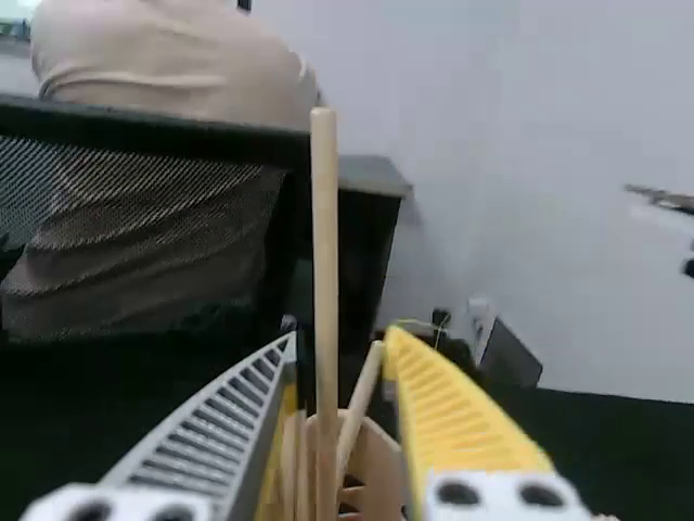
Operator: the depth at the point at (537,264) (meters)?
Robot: 1.190
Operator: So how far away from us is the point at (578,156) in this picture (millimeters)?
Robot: 1067
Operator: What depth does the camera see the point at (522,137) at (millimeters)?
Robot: 1271
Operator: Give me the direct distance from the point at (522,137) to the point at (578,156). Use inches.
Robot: 9.0
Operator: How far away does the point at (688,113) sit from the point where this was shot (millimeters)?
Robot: 811
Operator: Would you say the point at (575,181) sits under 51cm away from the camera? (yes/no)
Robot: No.
